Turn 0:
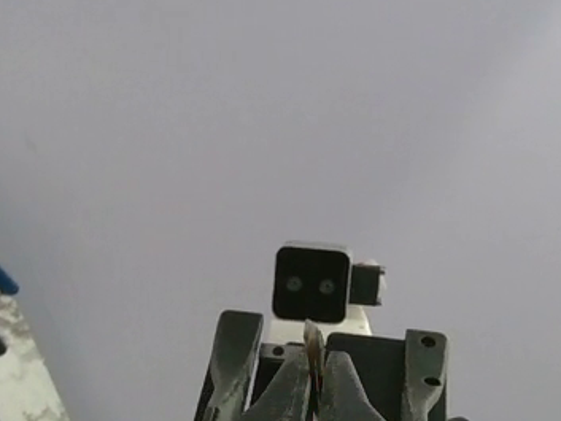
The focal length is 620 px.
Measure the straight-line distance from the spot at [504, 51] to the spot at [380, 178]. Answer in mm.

219 mm

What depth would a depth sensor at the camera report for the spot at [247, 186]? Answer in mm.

747 mm

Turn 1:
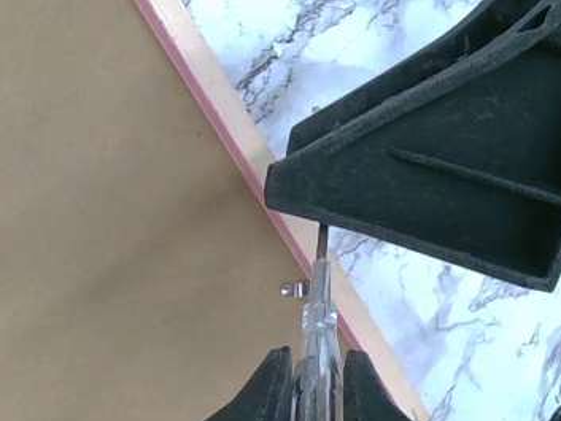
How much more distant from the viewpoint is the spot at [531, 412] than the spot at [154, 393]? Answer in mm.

135 mm

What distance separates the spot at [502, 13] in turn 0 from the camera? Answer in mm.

764 mm

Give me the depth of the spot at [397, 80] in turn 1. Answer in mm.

212 mm

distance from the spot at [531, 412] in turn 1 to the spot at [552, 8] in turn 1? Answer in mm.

349 mm

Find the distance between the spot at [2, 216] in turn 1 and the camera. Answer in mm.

260 mm

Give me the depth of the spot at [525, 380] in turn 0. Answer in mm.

735 mm

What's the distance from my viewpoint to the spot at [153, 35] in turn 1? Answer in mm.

302 mm

